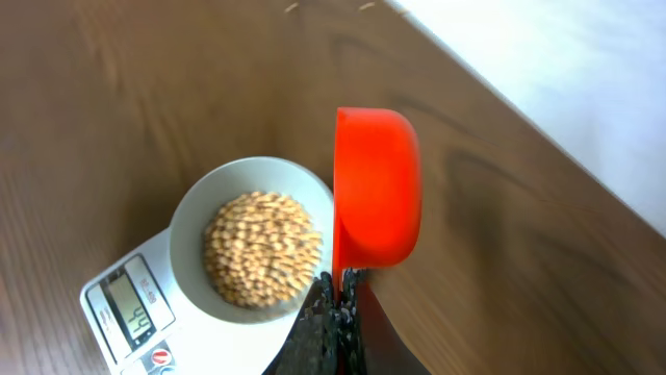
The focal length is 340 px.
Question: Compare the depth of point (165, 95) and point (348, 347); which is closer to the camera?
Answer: Point (348, 347)

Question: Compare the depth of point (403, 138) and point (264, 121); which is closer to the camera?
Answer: Point (403, 138)

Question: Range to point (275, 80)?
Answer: 15.4 in

